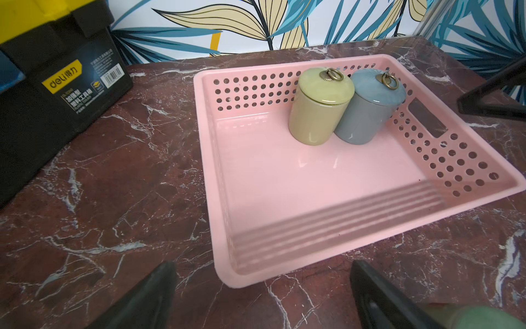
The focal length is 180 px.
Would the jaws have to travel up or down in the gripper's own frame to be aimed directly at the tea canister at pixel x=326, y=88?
up
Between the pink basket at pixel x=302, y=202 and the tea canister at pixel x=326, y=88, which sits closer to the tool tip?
the pink basket
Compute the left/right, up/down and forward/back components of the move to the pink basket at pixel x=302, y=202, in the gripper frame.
right: 0.056 m, down: 0.074 m, forward: 0.145 m
